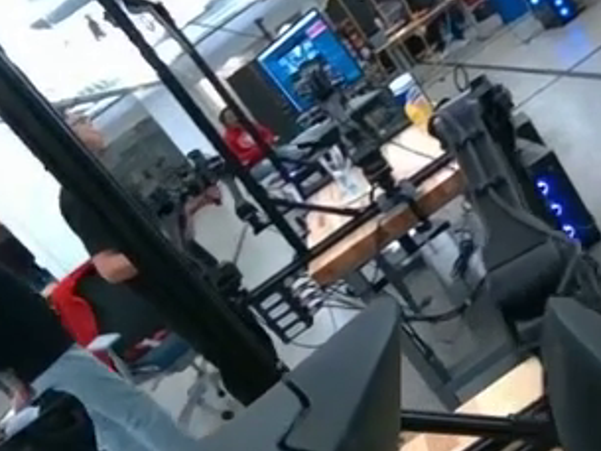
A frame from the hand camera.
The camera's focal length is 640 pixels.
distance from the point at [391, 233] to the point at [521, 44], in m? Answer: About 5.14 meters, straight-line.
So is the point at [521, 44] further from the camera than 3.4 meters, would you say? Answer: Yep
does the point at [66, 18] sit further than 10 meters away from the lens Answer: Nope
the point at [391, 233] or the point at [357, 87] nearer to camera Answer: The closer one is the point at [391, 233].
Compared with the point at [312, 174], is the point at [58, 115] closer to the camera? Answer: Yep
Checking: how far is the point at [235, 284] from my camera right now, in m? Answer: Looks like 2.13 meters.
